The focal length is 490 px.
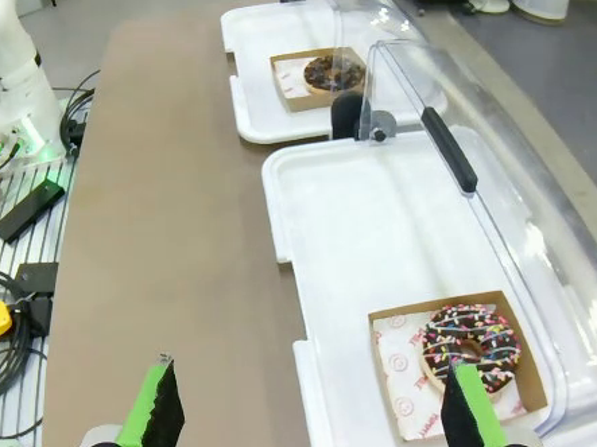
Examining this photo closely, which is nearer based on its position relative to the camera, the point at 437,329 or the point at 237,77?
the point at 437,329

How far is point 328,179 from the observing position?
613 millimetres

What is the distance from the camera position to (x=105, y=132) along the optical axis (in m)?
0.731

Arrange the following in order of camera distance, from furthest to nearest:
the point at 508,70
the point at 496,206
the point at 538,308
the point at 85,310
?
the point at 508,70
the point at 85,310
the point at 496,206
the point at 538,308

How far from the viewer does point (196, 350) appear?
478mm

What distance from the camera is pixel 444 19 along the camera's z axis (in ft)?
9.190

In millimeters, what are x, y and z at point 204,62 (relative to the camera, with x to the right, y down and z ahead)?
(-168, -292, 849)

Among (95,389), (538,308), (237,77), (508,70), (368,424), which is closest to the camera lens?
(538,308)

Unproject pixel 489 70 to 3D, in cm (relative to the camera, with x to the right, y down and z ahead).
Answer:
(100.6, -81.0, 238.5)

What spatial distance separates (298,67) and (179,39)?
0.293 metres

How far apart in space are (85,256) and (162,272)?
0.110m

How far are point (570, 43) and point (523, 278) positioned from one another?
3063mm

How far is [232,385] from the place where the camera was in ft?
1.481

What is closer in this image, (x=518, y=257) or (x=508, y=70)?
(x=518, y=257)

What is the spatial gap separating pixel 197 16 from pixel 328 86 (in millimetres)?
443

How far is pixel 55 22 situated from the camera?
3.215 m

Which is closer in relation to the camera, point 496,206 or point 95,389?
point 496,206

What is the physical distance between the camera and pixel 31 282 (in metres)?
0.709

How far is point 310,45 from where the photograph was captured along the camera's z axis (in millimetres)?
855

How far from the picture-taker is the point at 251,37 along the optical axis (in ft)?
2.940

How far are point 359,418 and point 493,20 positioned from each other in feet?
10.000

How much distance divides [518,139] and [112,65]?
76.3 centimetres

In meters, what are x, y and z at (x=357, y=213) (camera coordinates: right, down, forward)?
(0.070, -0.012, 0.577)
